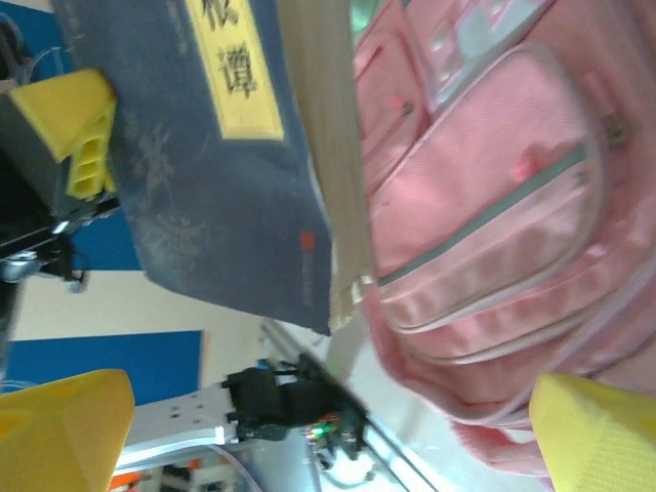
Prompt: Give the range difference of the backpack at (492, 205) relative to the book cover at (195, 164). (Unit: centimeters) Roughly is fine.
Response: 10 centimetres

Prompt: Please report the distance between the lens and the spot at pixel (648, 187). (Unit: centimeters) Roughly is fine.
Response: 19 centimetres

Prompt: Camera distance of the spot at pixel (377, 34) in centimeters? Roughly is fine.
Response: 42 centimetres

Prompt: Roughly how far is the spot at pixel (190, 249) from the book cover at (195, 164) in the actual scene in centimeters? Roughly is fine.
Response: 4 centimetres

